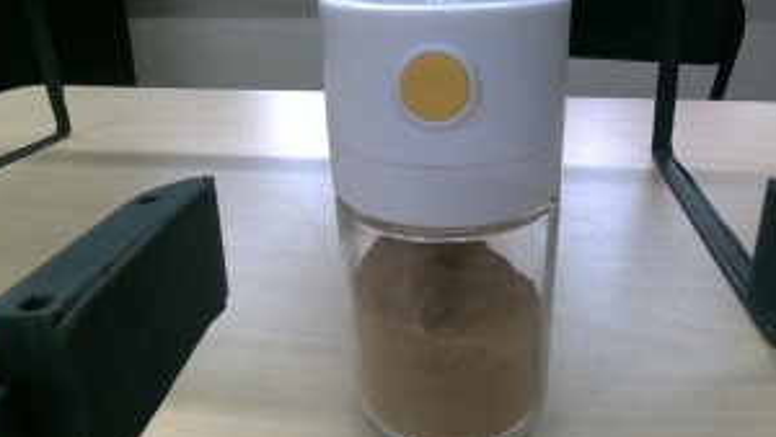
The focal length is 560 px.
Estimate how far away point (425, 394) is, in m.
0.15
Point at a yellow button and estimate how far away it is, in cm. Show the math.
Position in the image: (435, 86)
Edges: (399, 86), (469, 86)
Size in the image = 469 − 399 = 70 px
Actual size ≈ 1.4 cm
Depth = focal length × actual size / size in the image = 560 × 1.4 / 70 = 11.2 cm
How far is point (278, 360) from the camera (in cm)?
20.4
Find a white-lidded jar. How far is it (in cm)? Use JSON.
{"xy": [443, 50], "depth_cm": 11.0}
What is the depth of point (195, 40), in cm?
166.5
